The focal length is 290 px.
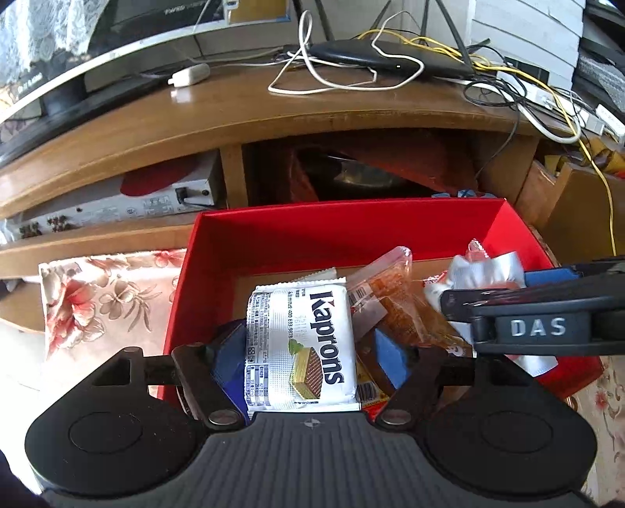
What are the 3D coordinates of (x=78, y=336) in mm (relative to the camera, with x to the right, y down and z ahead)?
(-224, 71, 207)

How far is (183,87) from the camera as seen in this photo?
314mm

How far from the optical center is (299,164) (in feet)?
1.005

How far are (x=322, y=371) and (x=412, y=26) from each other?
2.145 ft

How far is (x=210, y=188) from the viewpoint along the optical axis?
0.267 m

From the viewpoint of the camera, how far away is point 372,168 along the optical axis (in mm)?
356

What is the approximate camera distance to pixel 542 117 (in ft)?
0.926

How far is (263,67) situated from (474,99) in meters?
0.290

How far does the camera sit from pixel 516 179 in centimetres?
37.0

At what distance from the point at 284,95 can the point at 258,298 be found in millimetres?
195

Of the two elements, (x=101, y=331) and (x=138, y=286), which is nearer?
(x=101, y=331)

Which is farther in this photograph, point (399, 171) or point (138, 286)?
point (399, 171)

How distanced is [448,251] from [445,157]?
0.176 metres

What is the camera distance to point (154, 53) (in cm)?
42.8

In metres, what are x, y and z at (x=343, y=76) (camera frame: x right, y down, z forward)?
(0.037, -0.219, 0.291)

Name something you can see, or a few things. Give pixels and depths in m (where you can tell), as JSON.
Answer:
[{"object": "clear wrapper", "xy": [394, 297]}, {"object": "red box", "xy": [343, 231], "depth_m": 0.237}, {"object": "crumpled silver wrapper", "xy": [488, 270]}]

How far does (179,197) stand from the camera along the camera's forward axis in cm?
26.2

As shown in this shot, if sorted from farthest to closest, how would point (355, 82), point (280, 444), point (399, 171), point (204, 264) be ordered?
point (399, 171)
point (355, 82)
point (204, 264)
point (280, 444)
